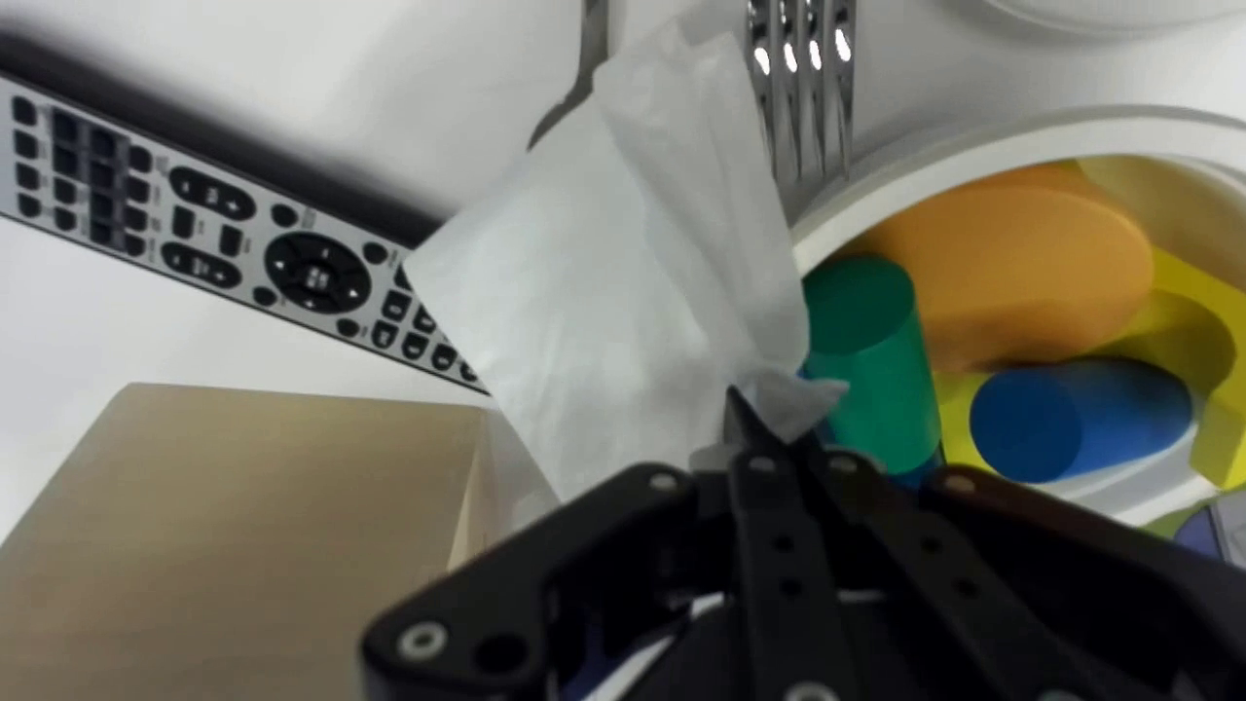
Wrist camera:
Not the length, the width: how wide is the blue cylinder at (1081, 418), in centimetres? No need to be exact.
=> I'd put it at 3 centimetres.
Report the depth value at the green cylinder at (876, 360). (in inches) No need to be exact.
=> 7 inches or so.
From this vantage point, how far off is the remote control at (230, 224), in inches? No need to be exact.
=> It's roughly 8 inches from the lens.
